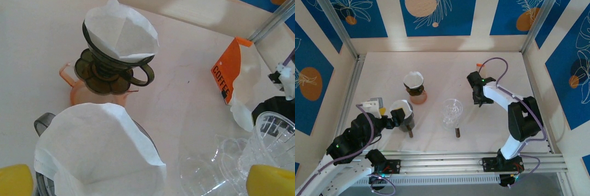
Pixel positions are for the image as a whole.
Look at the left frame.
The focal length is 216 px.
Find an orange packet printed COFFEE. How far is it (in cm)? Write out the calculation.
Location: (228, 71)
Endpoints: (219, 88), (238, 37)
Apparent size = sqrt((238 - 219)^2 + (88 - 37)^2) = 54 px
Real size ≈ 14.5 cm
Distance from the camera = focal length * real size / apparent size = 216 * 14.5 / 54 = 58.0 cm
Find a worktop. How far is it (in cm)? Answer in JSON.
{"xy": [4, 74], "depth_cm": 37.3}
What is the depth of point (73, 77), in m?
0.425
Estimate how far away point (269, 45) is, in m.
0.881
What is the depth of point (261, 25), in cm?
87.6
